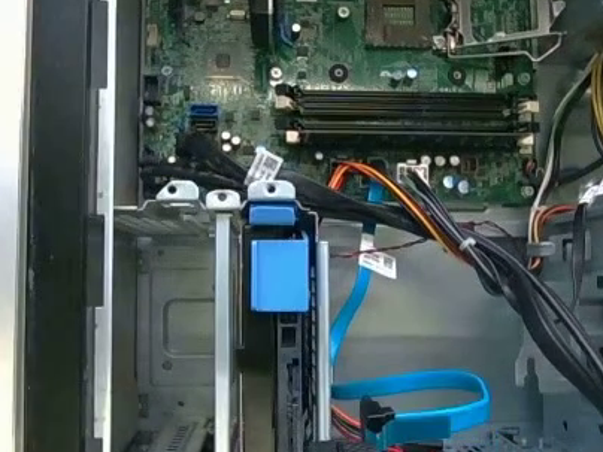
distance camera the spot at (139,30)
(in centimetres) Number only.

35.6

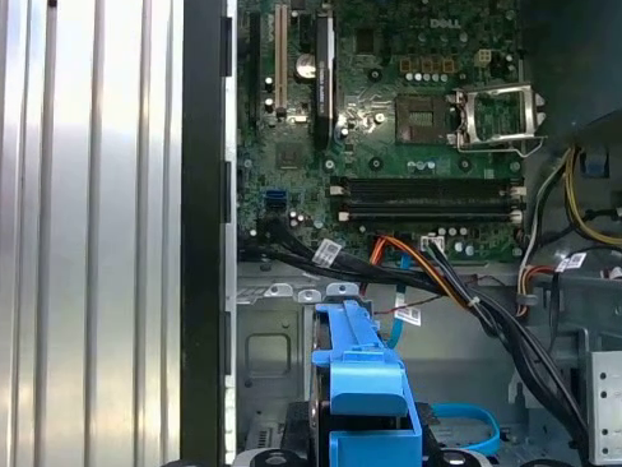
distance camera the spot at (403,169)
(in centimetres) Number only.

41.7

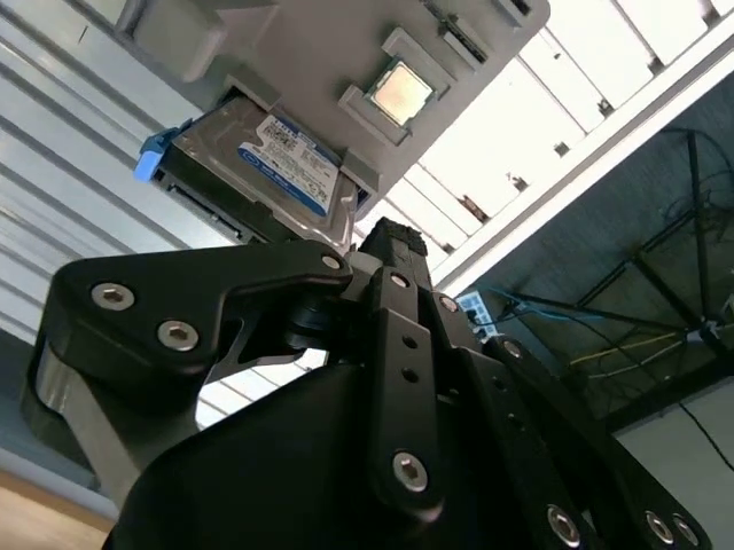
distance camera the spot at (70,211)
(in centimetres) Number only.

39.4

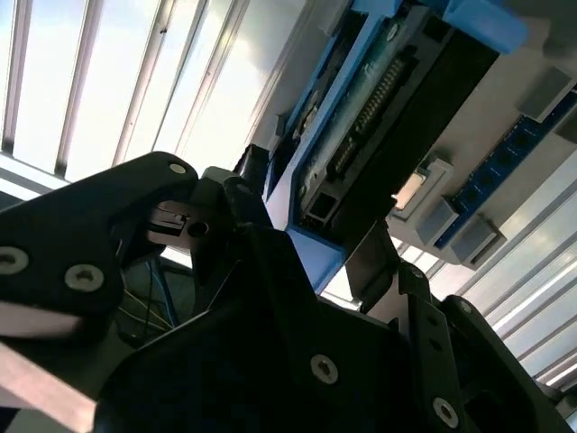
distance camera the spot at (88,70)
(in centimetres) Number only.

24.0

